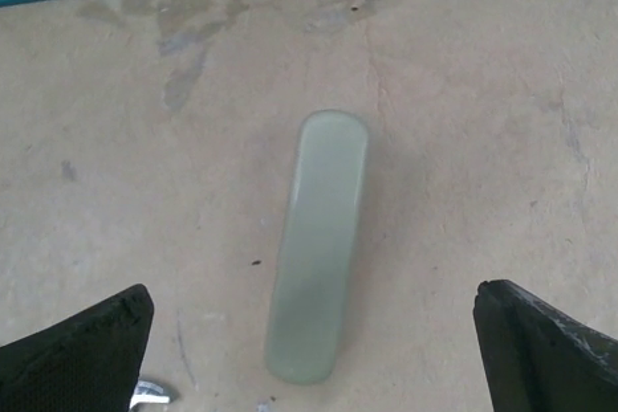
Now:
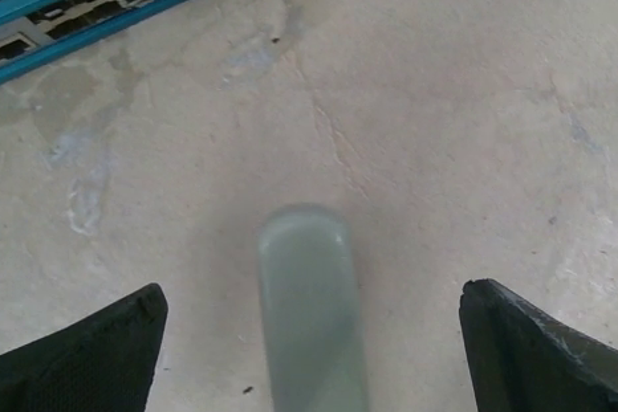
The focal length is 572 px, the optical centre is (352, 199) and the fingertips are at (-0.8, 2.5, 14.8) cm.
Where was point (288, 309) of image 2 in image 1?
[308, 198]
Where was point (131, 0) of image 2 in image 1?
out of view
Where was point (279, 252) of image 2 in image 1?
[318, 136]
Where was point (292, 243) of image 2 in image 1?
[330, 132]
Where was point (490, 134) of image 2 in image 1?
[501, 123]
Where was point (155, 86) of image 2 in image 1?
[254, 18]
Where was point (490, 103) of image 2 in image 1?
[507, 100]
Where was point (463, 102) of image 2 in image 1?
[486, 93]
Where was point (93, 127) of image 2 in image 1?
[199, 35]
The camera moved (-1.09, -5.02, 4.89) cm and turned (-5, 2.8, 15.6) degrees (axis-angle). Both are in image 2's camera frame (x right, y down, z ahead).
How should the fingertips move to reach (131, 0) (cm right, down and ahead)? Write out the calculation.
Same point in image 1: out of view, so can't triangulate
Depth by eye ≈ 18.8 cm
Right of the camera = (x - centre x) · depth / focal length = (131 - 352) · 18.8 / 572 = -7.3 cm
Down from the camera = (y - centre y) · depth / focal length = (0 - 199) · 18.8 / 572 = -6.5 cm
Offset = (right, down, depth) - fingertips = (-7.3, -6.5, 18.8) - (-0.8, 2.5, 14.8) = (-6.5, -9.0, 4.0) cm
Would the fingertips close on that exact spot? no
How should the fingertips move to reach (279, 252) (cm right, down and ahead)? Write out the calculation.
Same point in image 1: (318, 136)
Lens distortion: small
Corrected for the turn = (318, 136) rotated by (5, -2.8, -15.6) degrees = (267, 101)
Disparity in y = 101 - 252 = -151 px
Pixels from centre = 101 - 199 = -98 px
Depth = (focal length · move down - pixels from centre · move ahead) / disparity = (572 · (-5.02) - (-98) · 4.89) / (-151) = (-2871.44 - (-479.22)) / (-151) = -2392.22 / (-151) = 15.8 cm
Right of the camera = (x - centre x) · depth / focal length = (279 - 352) · 15.8 / 572 = -2.0 cm
Down from the camera = (y - centre y) · depth / focal length = (252 - 199) · 15.8 / 572 = 1.5 cm
Offset = (right, down, depth) - fingertips = (-2.0, 1.5, 15.8) - (-0.8, 2.5, 14.8) = (-1.2, -1.0, 1.0) cm
Would the fingertips close on that exact spot? maybe
